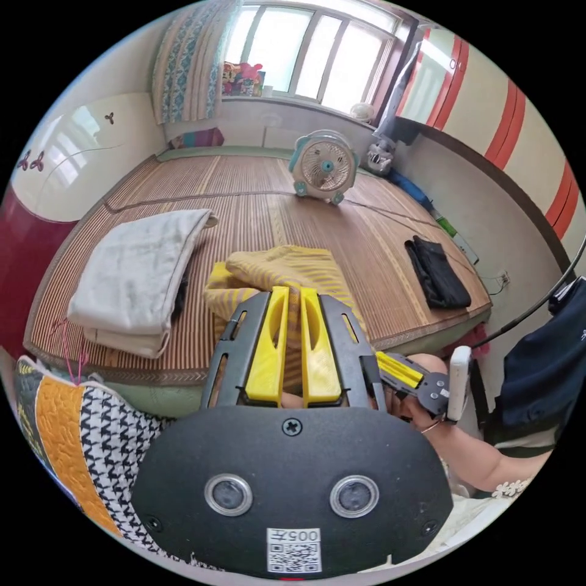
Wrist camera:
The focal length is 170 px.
From the lens, point 405,285 is about 553 mm away.
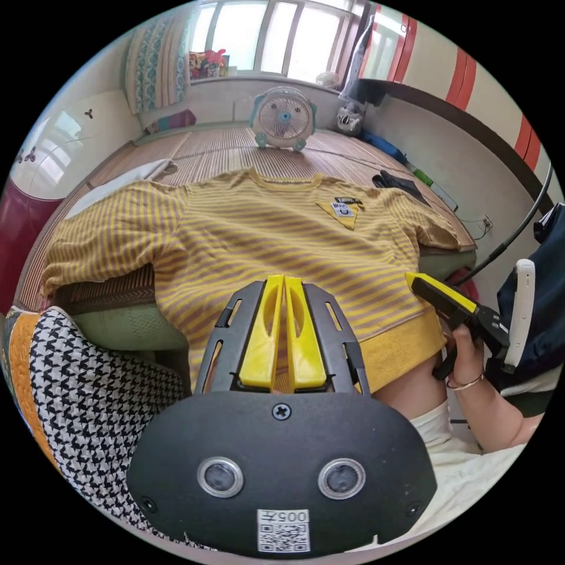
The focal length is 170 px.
From the lens, point 158,374 is about 409 mm away.
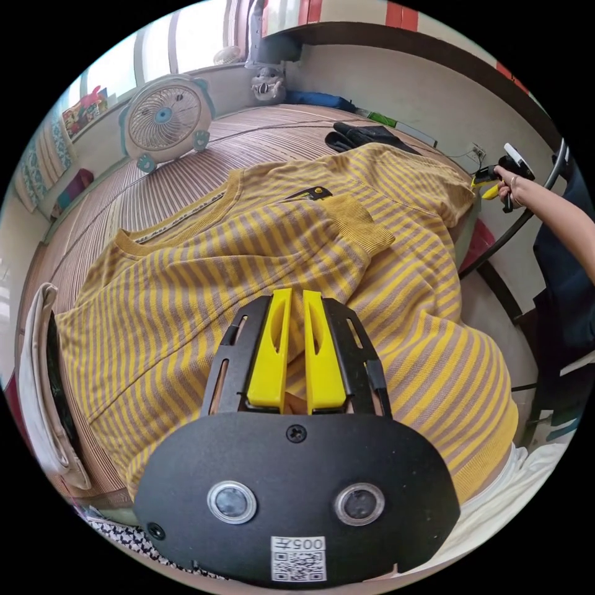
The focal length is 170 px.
From the lens, point 367,178 is about 271 mm away.
